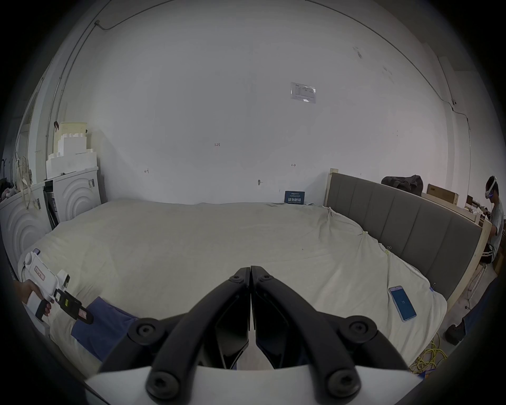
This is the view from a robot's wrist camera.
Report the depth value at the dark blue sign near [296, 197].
around 48.5 inches
